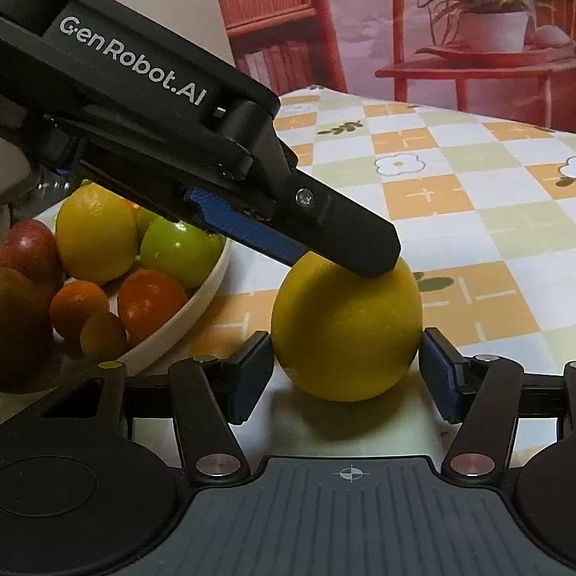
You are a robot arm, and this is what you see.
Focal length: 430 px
Looking from the camera, should the label 'the yellow lemon near column 344, row 332 is on the right of the red apple near column 30, row 248' be rejected?
Answer:
no
If you reflected this image in a mirror held along its bottom edge, would the reflection show the yellow lemon near column 344, row 332 to the left or right of the red apple near column 30, row 248?
Answer:
right
If a depth map placed the red apple near column 30, row 248 at the distance where the yellow lemon near column 344, row 332 really is, would the mapped distance for the red apple near column 30, row 248 be too low or too high?
Answer:
too low
If they were exactly equal in size, which would fill more of the frame: the yellow lemon near column 344, row 332 or the red apple near column 30, row 248?
Answer:
the yellow lemon
